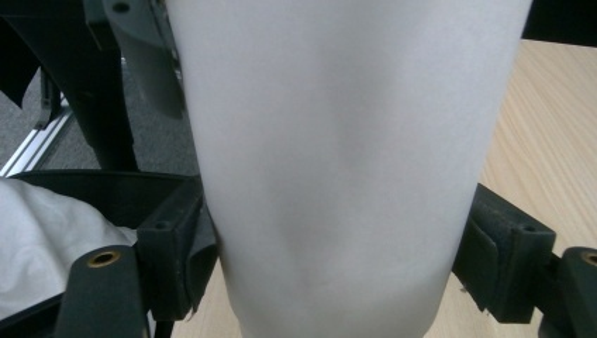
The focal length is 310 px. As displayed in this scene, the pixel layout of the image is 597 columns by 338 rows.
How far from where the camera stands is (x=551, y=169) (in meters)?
0.261

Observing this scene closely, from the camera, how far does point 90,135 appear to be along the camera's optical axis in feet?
1.332

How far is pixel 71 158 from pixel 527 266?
1.157m

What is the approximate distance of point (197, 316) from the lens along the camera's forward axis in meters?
0.176

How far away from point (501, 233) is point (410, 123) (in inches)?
1.68

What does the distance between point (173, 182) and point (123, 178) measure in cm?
6.7

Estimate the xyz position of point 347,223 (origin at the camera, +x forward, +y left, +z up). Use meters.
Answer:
(0.056, -0.009, -0.010)

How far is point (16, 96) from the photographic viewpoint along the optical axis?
839 mm

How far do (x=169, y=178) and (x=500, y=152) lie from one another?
383mm

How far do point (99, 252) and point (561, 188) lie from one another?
0.319 meters

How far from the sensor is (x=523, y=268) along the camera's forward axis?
6.6cm

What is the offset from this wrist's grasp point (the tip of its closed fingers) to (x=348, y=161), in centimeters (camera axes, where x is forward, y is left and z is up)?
(-6.3, 0.1, 0.8)

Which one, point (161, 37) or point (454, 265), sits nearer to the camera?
point (161, 37)

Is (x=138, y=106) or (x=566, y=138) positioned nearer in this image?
(x=566, y=138)

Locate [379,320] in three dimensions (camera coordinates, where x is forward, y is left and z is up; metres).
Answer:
(0.070, -0.019, -0.035)

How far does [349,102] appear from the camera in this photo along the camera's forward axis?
4.5cm

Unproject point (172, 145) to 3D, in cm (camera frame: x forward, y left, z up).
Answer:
(95.2, 39.1, 7.2)

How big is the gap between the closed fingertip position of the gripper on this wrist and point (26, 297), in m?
0.248

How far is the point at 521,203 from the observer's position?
238 millimetres

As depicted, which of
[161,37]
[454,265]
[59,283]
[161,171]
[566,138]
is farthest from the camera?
[161,171]

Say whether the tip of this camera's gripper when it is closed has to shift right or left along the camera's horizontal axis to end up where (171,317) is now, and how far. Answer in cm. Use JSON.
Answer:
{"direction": "left", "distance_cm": 3.7}

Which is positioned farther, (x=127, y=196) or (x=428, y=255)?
(x=127, y=196)

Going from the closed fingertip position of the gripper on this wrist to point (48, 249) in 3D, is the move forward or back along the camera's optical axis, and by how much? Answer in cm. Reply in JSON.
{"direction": "forward", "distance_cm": 12.7}

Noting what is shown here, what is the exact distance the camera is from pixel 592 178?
0.259 meters

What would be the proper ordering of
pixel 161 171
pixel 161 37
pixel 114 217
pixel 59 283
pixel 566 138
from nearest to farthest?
pixel 161 37
pixel 59 283
pixel 566 138
pixel 114 217
pixel 161 171

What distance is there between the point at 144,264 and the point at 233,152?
3.3 centimetres

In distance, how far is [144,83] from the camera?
6.5 centimetres
